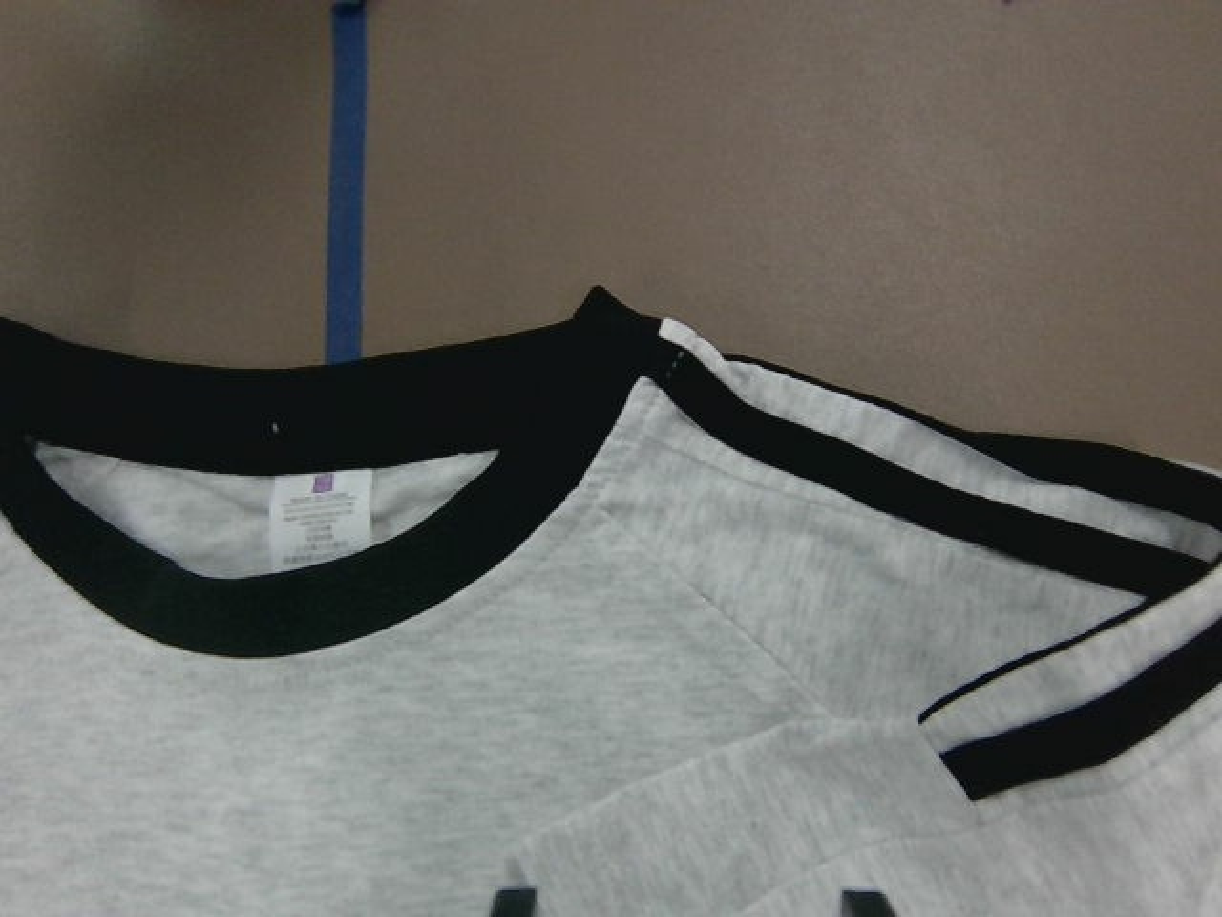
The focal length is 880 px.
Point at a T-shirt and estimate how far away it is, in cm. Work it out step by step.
Position in the image: (358, 621)
Edges: (610, 298), (610, 797)
Size in pixels = 797 − 298 = 499 px
True size ≈ 11.8 cm
Distance = focal length × true size ÷ size in pixels = 880 × 11.8 ÷ 499 = 20.8 cm
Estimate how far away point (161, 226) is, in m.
0.249
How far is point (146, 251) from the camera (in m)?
0.248
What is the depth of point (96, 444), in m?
0.233
